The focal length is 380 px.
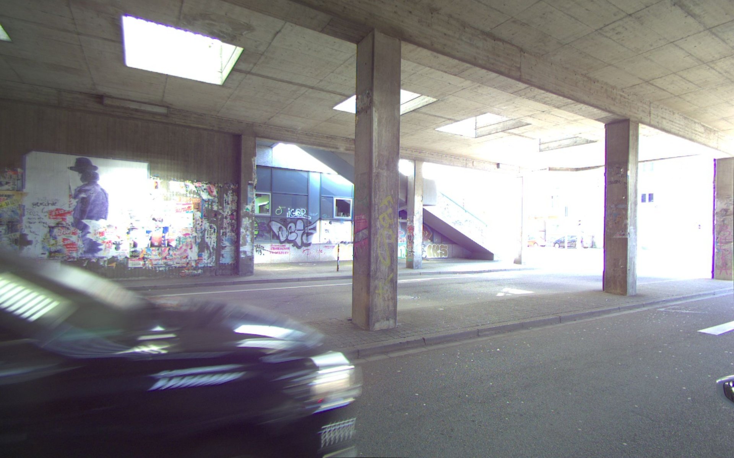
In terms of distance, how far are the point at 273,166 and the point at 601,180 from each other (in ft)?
40.6

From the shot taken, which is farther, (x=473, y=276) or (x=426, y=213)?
(x=426, y=213)

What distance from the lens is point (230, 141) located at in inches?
482

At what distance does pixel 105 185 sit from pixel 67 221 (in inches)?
50.5

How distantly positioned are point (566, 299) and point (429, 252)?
1331cm

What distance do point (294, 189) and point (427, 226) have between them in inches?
314

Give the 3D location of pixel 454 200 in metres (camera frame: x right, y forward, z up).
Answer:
(4.43, 19.64, 1.55)

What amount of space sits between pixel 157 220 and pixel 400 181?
9397mm

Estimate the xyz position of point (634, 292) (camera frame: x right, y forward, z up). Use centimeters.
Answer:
(619, 880, -138)

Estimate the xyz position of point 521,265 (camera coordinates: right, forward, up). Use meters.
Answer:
(7.29, 18.08, -1.54)

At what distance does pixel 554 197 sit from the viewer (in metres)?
53.0

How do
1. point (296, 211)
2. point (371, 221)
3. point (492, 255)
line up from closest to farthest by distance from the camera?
1. point (371, 221)
2. point (296, 211)
3. point (492, 255)

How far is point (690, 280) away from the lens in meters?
11.3

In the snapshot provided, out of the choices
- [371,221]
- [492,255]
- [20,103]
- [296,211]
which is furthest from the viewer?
[492,255]

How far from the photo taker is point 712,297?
8890 mm

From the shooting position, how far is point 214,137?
1198 centimetres

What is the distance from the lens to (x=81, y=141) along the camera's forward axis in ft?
33.4

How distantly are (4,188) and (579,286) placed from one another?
1505cm

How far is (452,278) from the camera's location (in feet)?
39.5

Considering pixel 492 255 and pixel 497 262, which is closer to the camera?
pixel 497 262

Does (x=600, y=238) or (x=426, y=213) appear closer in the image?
(x=600, y=238)

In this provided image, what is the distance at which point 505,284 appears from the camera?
10.6 metres

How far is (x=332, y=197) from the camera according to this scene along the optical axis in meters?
17.9
